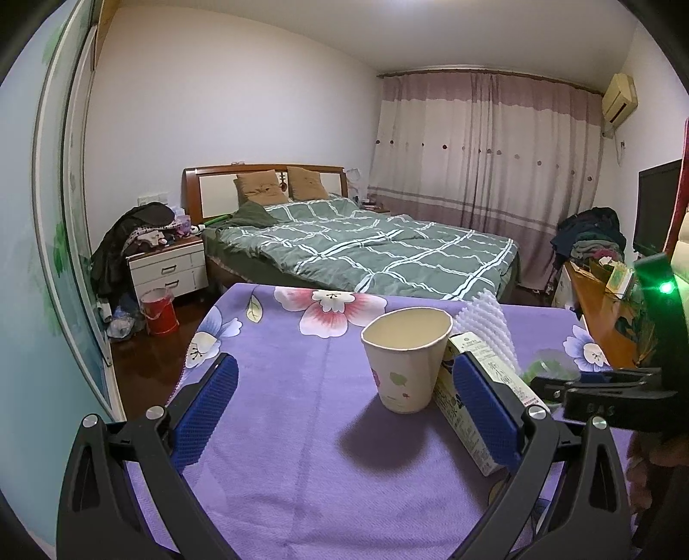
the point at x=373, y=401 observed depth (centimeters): 24.3
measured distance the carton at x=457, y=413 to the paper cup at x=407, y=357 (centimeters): 8.2
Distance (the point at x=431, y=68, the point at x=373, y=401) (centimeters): 380.1
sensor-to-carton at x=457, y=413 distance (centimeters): 20.1
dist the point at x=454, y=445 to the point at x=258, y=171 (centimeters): 252.6
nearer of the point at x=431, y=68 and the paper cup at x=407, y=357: paper cup at x=407, y=357
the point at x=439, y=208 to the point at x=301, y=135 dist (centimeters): 182.6
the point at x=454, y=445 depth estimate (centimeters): 18.8
